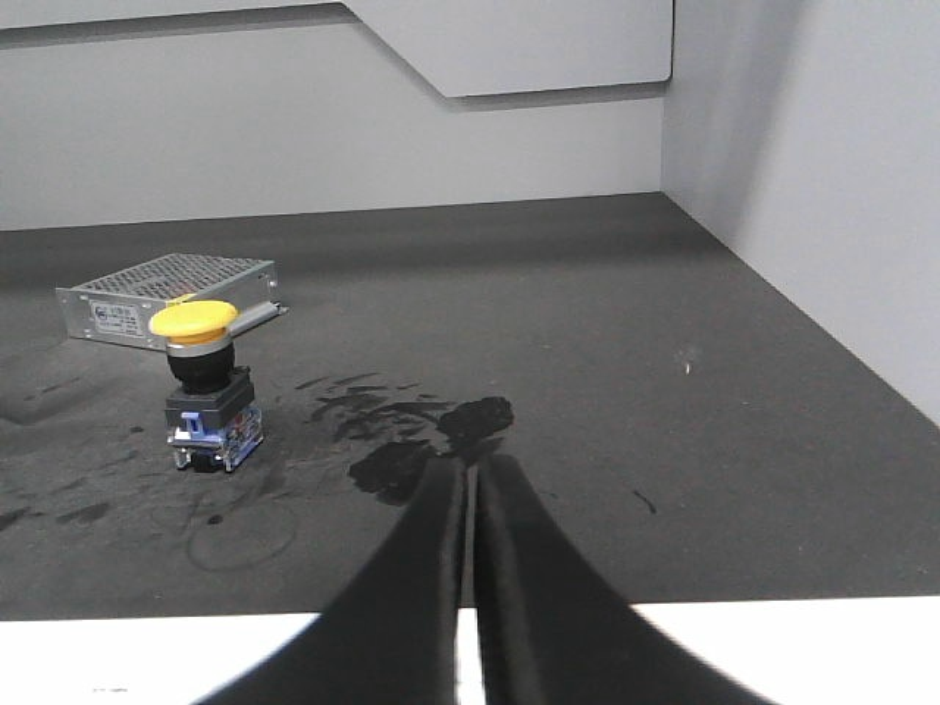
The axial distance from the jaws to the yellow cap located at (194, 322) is 210 millimeters.
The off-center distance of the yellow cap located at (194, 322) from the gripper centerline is 121 millimeters left.
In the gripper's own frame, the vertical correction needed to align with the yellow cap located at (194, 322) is 45 millimeters down.
